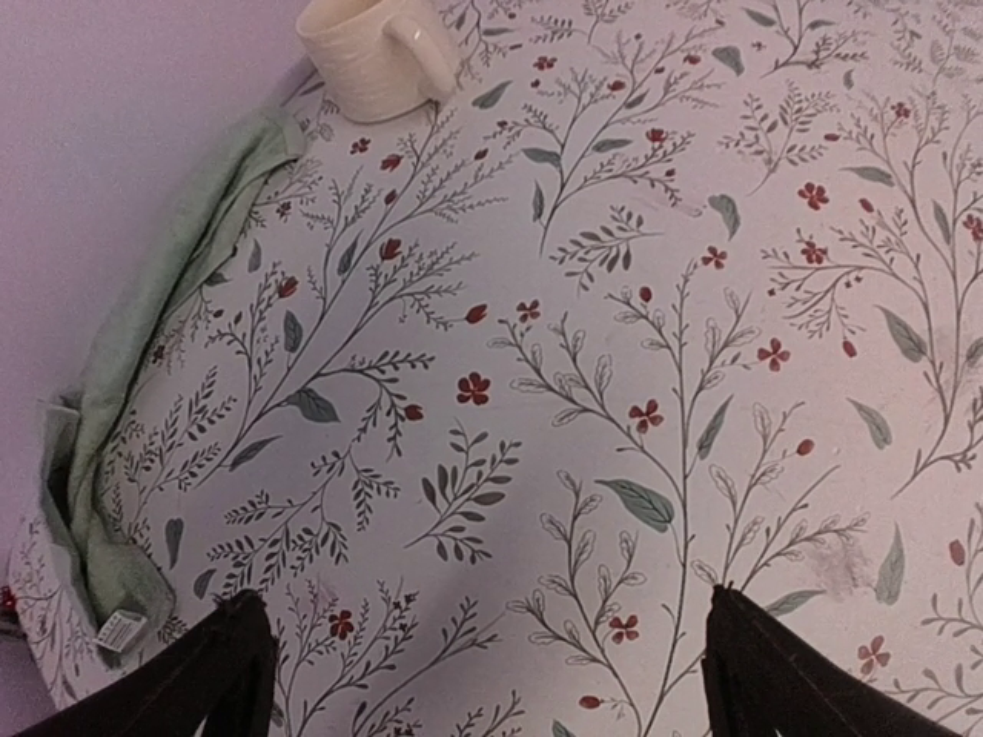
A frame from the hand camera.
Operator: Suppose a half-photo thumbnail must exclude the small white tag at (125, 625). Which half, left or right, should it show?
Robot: right
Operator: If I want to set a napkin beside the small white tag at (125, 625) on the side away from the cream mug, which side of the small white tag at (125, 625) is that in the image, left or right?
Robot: left
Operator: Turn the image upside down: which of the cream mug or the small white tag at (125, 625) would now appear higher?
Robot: the small white tag
